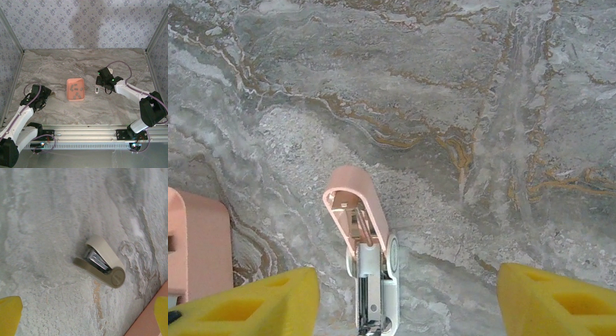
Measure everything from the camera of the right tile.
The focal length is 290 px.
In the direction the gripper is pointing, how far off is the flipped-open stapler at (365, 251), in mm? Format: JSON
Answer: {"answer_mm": 66}
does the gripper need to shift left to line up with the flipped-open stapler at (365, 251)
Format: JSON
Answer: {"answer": true}
